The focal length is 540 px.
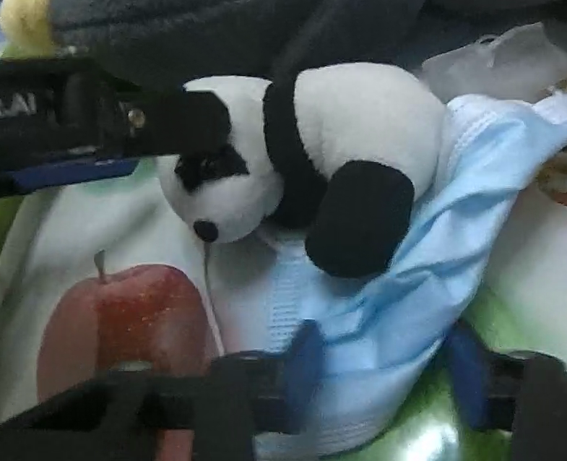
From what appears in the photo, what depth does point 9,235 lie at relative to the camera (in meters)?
0.242

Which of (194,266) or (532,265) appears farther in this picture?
(194,266)

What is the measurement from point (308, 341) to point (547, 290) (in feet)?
0.308

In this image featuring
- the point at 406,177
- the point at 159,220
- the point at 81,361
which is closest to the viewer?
the point at 406,177

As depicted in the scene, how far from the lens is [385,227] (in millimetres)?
147

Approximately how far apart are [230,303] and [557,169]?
0.453 ft

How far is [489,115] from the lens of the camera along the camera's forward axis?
0.496 ft

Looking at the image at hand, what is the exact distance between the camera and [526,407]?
72 millimetres

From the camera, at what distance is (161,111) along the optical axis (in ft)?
0.510

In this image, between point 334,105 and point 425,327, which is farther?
point 334,105

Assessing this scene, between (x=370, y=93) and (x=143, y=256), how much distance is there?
0.122 meters

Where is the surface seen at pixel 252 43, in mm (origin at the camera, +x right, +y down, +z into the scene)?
(-15, -77, 215)

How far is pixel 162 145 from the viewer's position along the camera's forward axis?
0.519 feet

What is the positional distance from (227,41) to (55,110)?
0.119 metres

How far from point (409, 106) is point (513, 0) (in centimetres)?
9.8

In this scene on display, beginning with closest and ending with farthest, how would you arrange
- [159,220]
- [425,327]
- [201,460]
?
[201,460] < [425,327] < [159,220]

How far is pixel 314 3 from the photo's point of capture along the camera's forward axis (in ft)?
0.684

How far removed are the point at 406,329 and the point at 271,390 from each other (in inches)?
2.05

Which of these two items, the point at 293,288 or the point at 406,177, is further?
the point at 293,288

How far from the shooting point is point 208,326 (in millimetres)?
199

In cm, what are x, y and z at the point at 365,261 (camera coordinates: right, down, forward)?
(2.3, 0.9, 15.4)

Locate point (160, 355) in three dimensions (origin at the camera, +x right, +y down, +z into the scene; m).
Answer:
(-0.048, 0.047, 0.198)

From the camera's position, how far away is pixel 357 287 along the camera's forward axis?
165 mm
